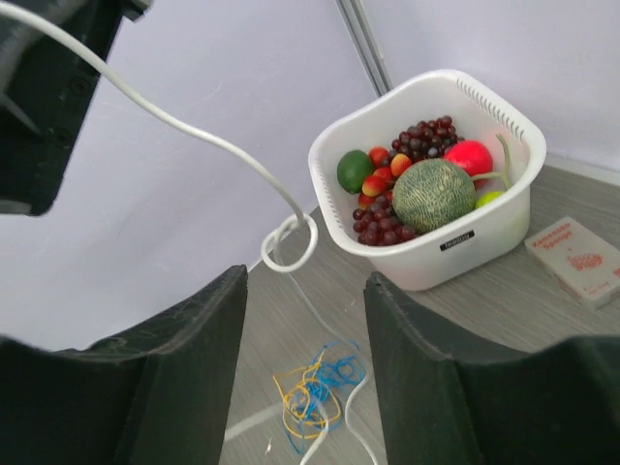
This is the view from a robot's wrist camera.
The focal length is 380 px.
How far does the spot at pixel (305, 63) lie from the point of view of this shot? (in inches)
roughly 29 inches

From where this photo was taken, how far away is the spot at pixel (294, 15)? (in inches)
roughly 27 inches

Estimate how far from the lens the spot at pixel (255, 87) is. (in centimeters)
roughly 71 centimeters

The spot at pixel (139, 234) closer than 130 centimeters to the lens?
yes

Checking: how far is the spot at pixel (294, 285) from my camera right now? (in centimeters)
roughly 70 centimeters

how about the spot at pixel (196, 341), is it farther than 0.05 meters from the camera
yes

